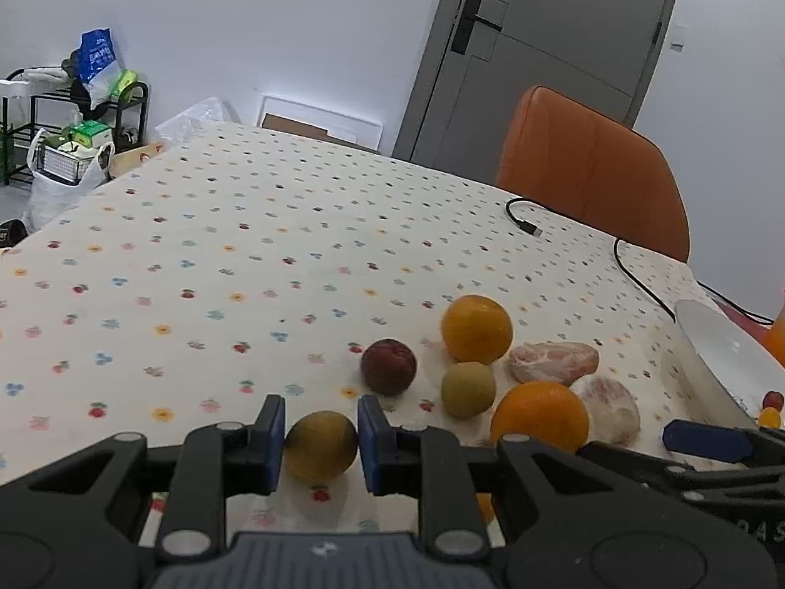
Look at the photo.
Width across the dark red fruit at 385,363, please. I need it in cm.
I'd say 2.5 cm.

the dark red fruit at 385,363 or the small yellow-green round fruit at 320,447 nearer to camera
The small yellow-green round fruit is nearer.

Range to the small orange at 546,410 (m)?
0.172 m.

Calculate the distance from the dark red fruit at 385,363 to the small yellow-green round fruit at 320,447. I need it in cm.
approx 7.4 cm

